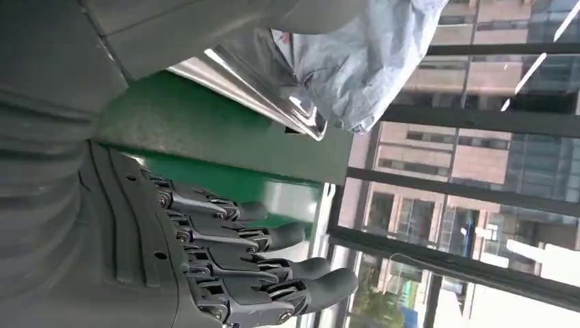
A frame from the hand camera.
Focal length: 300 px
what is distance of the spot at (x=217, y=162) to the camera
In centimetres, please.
33.7 cm.

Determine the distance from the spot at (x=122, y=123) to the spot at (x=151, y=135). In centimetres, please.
2.8 cm.

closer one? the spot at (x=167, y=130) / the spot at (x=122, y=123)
The spot at (x=122, y=123).

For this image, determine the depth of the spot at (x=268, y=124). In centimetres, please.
41.4 cm.

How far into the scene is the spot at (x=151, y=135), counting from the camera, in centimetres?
25.5 cm.

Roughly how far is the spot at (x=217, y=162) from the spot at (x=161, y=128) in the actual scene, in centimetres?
8.6 cm.

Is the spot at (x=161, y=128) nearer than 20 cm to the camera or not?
No.

